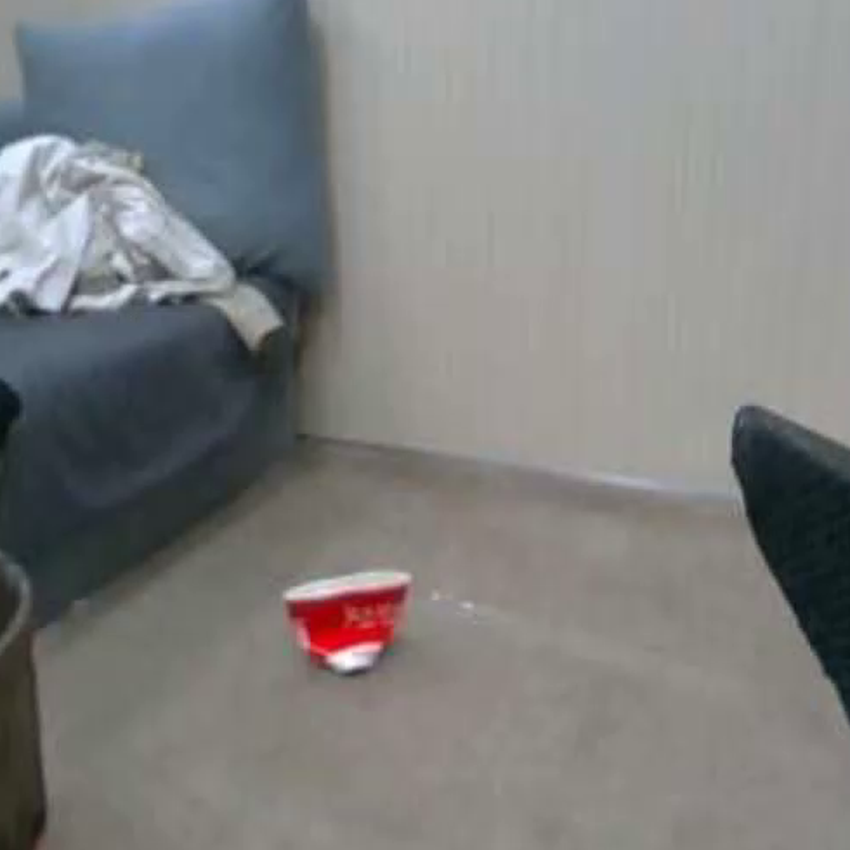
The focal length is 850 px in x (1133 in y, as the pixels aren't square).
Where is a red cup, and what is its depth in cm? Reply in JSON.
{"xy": [342, 618], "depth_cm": 104.1}
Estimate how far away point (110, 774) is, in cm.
91.9
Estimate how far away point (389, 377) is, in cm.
161.1
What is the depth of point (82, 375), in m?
1.165
